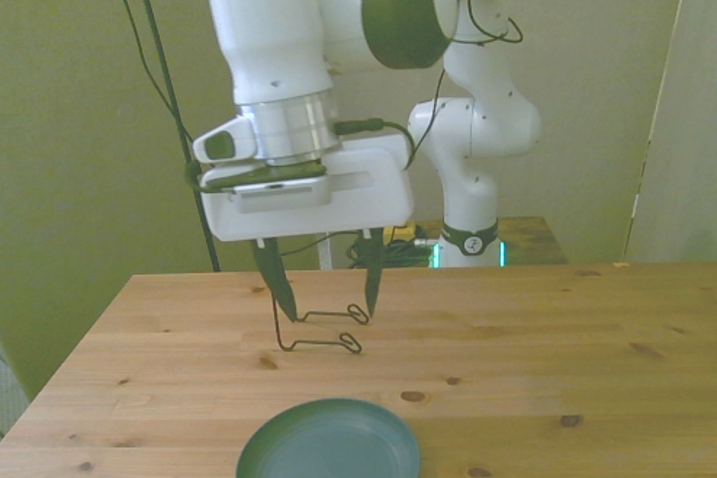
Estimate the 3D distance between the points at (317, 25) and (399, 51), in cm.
7.2
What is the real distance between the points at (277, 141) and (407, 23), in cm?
14.4
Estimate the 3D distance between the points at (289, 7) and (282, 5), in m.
0.006
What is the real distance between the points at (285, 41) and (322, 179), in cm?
11.9
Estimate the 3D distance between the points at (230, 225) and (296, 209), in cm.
7.2
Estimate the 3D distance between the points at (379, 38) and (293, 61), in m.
0.078
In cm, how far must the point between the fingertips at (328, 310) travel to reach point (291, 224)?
10.7
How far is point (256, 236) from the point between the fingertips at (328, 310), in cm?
10.9
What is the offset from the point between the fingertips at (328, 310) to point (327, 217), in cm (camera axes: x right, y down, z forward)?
0.6, -8.8, -7.1
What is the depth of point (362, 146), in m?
0.503
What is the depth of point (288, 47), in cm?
45.6
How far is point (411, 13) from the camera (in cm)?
46.7
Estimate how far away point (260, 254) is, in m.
0.578
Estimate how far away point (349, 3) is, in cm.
48.2
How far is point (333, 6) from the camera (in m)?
0.490
